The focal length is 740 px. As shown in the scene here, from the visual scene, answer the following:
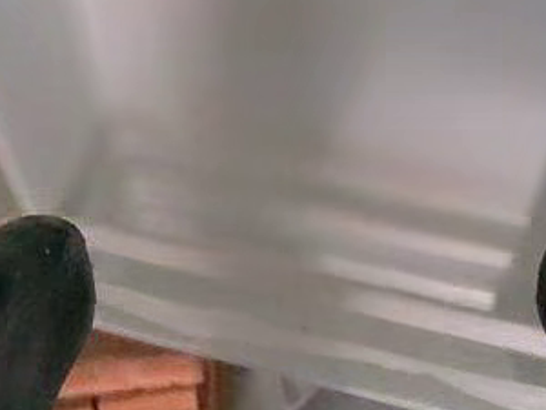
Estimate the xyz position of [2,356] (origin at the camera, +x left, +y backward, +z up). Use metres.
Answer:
(0.026, -0.070, -0.015)

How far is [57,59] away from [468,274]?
1.012ft

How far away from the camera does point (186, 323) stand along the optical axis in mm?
533

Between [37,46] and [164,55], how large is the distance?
76 mm

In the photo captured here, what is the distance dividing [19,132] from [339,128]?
189 mm

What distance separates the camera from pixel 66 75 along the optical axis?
0.436m

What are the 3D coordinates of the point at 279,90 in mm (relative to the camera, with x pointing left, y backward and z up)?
(-3, -441, 68)

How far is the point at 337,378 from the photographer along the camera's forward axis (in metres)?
0.520

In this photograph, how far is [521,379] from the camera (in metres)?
0.463

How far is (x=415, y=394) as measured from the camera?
0.506m

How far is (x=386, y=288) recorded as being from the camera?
20.11 inches

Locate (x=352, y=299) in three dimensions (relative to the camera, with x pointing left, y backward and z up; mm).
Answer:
(-50, -474, -61)

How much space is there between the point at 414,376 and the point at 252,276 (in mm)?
129

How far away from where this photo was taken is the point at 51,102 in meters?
0.435

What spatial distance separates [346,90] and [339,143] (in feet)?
0.159

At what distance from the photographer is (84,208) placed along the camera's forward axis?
49.3 centimetres

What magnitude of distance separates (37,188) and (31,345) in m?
0.396

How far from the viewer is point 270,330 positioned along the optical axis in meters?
0.509
